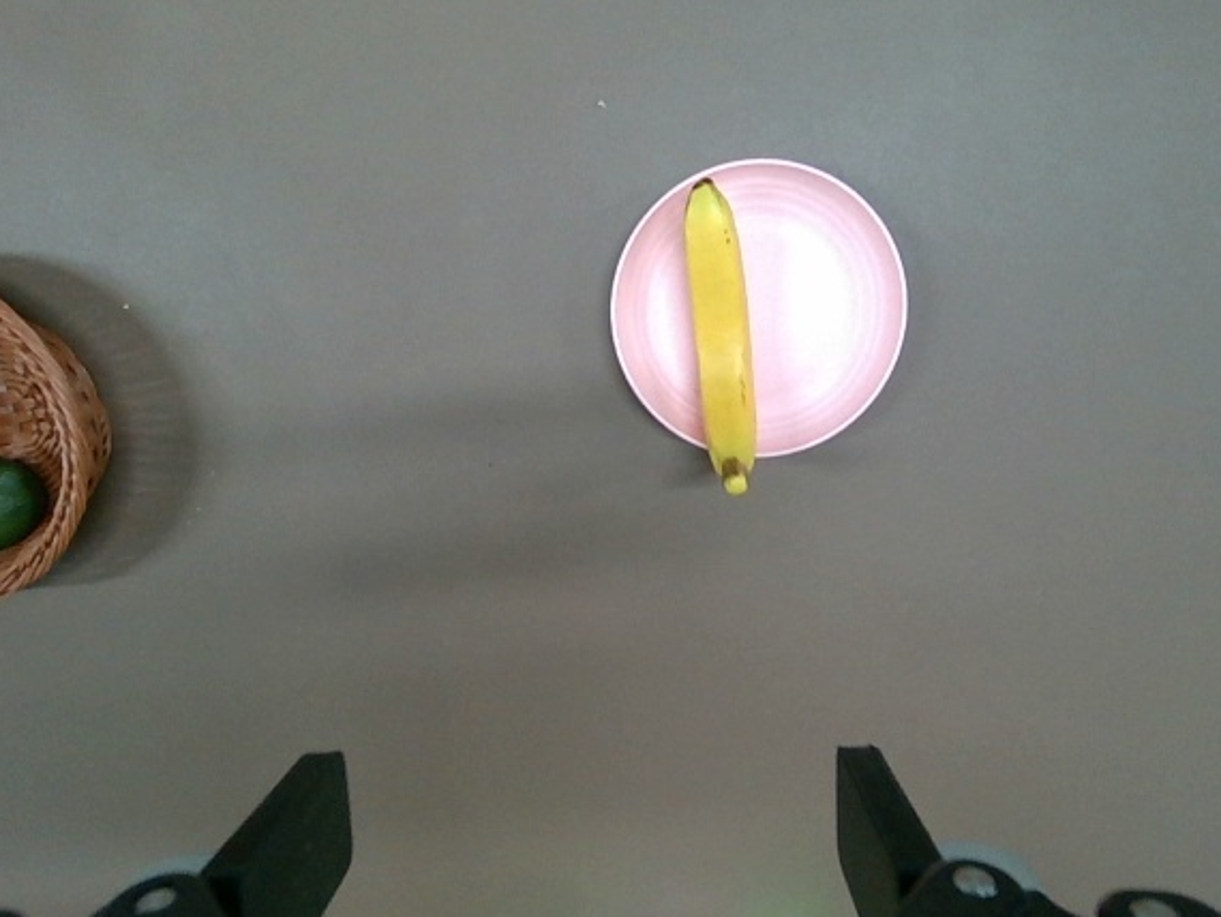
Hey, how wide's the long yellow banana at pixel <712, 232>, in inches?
1.4 inches
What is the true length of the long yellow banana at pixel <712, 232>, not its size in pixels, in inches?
7.9 inches
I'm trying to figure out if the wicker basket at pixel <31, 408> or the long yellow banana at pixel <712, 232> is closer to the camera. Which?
The long yellow banana
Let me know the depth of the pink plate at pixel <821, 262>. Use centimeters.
55.4 centimeters
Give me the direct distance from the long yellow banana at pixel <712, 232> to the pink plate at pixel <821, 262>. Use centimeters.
8.9 centimeters
